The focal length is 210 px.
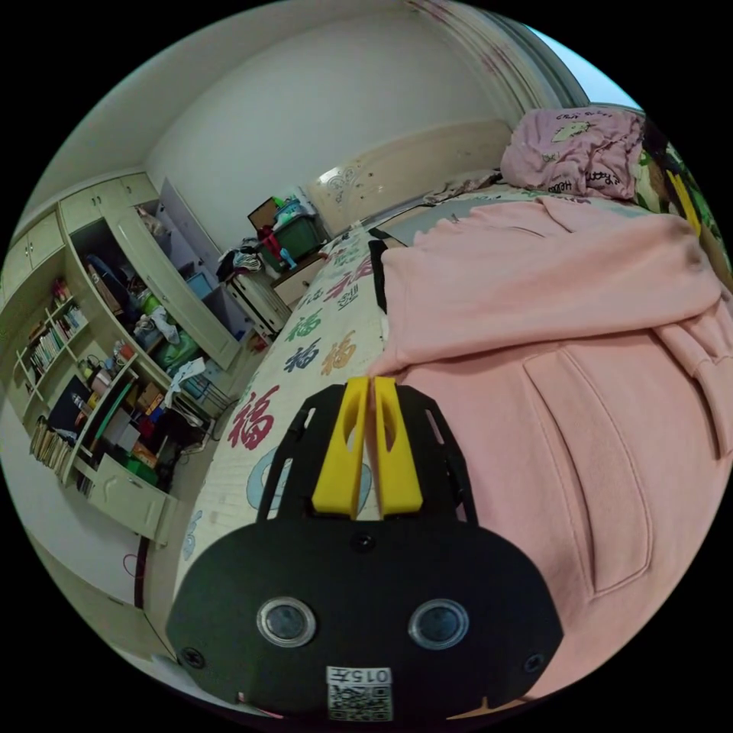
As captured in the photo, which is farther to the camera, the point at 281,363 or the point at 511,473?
the point at 281,363

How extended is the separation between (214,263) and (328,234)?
1491 mm

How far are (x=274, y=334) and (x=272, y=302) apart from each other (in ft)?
1.146

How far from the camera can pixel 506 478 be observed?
0.113 meters

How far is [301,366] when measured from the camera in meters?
0.390

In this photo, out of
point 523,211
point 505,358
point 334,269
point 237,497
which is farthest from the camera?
point 334,269

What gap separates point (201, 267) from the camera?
204.0cm

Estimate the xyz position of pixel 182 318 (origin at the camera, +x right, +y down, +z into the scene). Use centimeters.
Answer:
(-193.6, -57.2, 169.2)

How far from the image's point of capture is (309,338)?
1.573 ft

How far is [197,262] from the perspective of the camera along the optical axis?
6.518 feet

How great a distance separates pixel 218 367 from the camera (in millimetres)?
2066

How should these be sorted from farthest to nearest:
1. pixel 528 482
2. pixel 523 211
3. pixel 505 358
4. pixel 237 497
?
pixel 523 211
pixel 237 497
pixel 505 358
pixel 528 482

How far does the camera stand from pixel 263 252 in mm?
1763

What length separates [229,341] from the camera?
2248 mm

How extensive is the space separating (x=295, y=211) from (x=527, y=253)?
6.964 feet

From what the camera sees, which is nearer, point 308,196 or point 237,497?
point 237,497

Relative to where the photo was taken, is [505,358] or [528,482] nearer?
[528,482]

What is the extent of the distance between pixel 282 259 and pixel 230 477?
2.032 meters

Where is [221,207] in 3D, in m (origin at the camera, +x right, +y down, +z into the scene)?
(-1.701, -1.925, 1.669)

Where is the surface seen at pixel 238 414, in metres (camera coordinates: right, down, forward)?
(-0.264, 0.082, 0.386)

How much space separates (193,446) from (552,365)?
96.76 inches

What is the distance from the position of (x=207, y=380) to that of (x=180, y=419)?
1.665 ft

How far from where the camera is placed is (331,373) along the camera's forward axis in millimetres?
320
